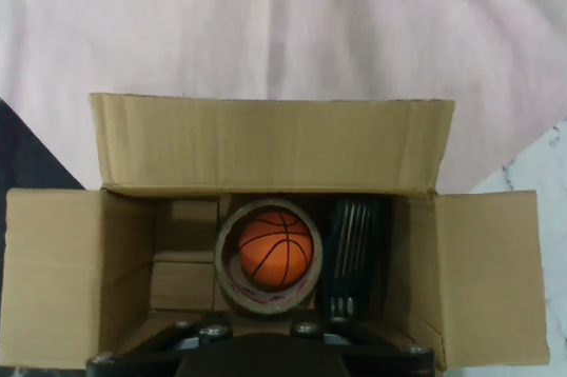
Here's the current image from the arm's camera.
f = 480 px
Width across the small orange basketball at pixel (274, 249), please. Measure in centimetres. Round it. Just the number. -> 6
